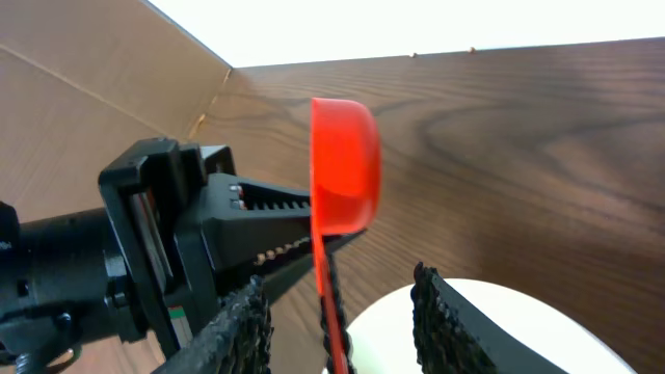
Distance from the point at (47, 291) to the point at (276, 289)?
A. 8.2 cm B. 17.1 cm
A

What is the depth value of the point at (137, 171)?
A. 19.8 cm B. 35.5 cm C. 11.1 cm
C

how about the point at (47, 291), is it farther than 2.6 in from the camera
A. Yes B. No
A

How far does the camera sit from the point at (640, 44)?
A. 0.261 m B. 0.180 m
A

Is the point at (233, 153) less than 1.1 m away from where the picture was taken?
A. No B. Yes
B

